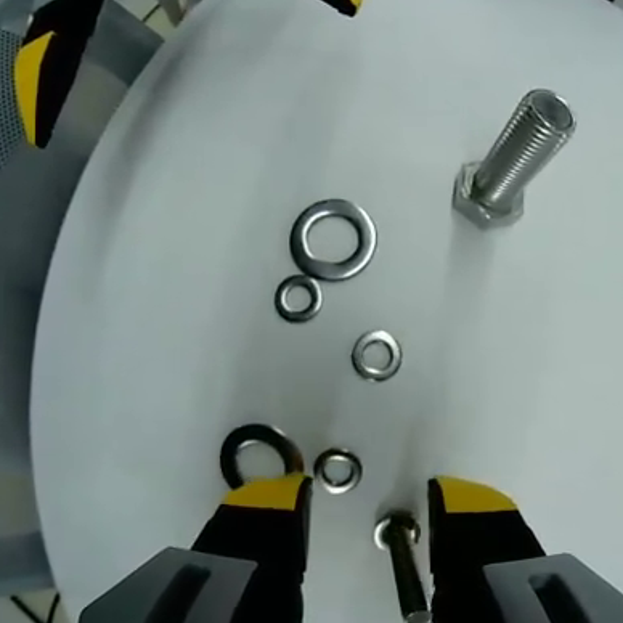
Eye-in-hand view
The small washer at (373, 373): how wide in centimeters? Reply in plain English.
Best guess: 1.9 cm.

